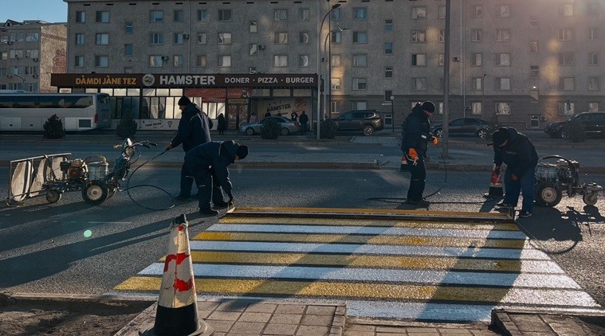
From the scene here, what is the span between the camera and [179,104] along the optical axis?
10914 millimetres

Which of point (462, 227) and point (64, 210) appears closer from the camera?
point (462, 227)

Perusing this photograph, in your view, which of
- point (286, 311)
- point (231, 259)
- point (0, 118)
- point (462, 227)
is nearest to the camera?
point (286, 311)

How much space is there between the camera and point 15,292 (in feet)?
17.9

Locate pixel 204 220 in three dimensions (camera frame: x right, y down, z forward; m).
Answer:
(-1.57, 0.84, 9.00)

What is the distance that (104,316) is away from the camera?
4834mm

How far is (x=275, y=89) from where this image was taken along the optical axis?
45604 mm

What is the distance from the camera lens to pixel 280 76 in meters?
43.6

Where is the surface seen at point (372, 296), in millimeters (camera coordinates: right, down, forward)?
(671, 1230, 5311)

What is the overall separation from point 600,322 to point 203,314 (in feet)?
10.5

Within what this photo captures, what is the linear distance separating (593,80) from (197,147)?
174ft

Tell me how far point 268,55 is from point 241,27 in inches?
161

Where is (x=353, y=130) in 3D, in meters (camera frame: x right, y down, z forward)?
(3.38, -2.50, 36.84)

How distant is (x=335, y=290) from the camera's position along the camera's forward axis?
18.0 ft

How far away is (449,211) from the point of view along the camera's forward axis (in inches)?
385

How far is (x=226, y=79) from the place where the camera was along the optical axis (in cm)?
4456

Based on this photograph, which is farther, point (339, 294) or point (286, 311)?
point (339, 294)

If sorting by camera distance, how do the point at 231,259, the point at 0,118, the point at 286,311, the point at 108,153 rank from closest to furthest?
the point at 286,311 < the point at 231,259 < the point at 108,153 < the point at 0,118

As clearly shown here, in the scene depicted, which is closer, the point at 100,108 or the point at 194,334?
the point at 194,334

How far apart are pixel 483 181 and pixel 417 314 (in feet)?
33.2

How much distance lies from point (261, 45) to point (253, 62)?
1.90 m

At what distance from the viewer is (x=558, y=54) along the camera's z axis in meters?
53.1

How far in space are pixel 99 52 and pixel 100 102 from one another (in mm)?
21646
